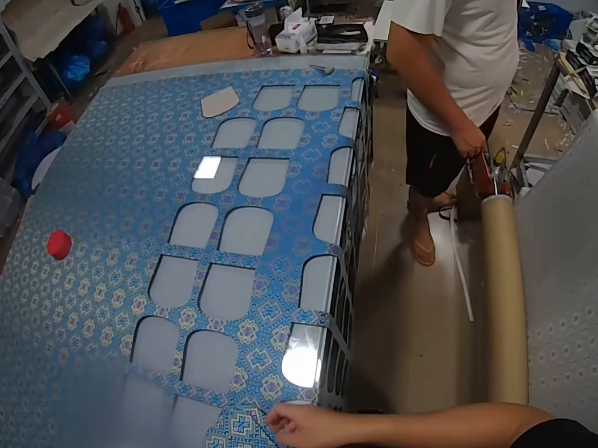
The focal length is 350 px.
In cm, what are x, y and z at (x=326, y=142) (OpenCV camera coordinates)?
(7.0, -21.4, 89.7)

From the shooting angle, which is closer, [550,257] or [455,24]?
[455,24]

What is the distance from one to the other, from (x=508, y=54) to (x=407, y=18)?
1.102ft

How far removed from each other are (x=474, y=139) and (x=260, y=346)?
76.1cm

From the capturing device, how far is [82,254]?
0.89 meters

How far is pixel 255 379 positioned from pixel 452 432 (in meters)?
0.40

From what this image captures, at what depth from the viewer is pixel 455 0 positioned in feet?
1.96

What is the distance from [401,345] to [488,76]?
1.18 m

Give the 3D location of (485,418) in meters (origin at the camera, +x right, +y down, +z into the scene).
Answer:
(0.223, 0.252, 0.344)

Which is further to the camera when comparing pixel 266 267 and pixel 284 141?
pixel 284 141

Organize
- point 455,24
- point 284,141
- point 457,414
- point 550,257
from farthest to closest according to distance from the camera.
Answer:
point 550,257 → point 284,141 → point 455,24 → point 457,414

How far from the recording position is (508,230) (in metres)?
1.31

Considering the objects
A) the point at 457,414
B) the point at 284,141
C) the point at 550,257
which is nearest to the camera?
the point at 457,414

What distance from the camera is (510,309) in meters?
1.17

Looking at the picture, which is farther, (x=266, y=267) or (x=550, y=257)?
(x=550, y=257)

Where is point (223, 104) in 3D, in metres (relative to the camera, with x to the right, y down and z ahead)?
(-0.250, -0.373, 1.048)

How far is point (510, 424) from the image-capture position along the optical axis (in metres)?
0.33

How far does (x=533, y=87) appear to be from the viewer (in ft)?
6.46

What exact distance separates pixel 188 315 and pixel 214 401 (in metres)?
0.20

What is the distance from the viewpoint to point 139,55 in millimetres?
1467

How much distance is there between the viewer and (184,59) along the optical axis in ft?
4.15

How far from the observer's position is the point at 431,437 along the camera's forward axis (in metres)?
0.36

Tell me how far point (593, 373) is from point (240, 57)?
165.4cm
